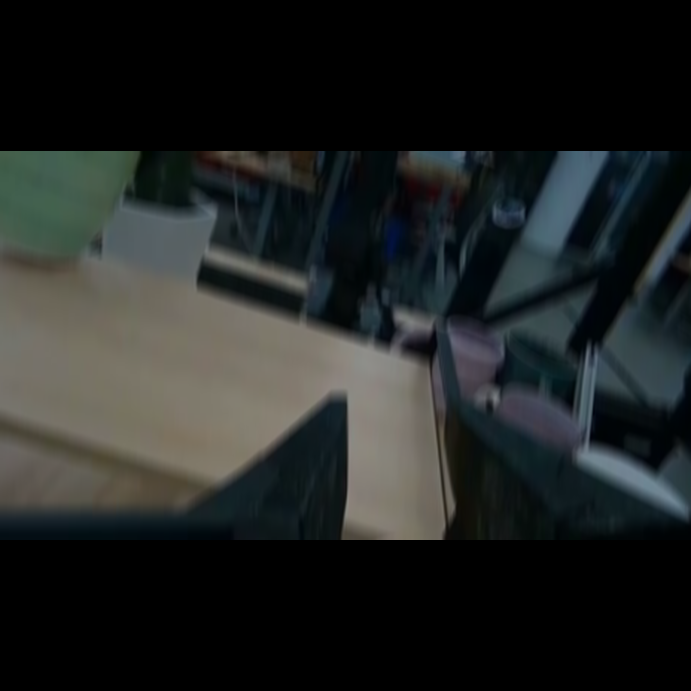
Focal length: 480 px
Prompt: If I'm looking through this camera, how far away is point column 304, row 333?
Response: I'd estimate 37.5 cm.

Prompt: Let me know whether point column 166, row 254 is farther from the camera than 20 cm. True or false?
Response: True

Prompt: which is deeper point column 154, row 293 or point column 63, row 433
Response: I think point column 154, row 293.

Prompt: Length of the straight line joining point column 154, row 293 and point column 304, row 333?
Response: 11.4 cm or so.

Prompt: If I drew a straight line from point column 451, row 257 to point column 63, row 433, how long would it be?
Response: Straight line: 307.0 cm.

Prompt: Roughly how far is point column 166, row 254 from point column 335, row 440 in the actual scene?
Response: Estimated: 55.7 cm.

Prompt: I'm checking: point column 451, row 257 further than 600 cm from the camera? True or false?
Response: False

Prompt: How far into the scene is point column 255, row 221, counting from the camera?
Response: 358.3 cm.

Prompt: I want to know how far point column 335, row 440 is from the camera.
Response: 8.5 cm or so.

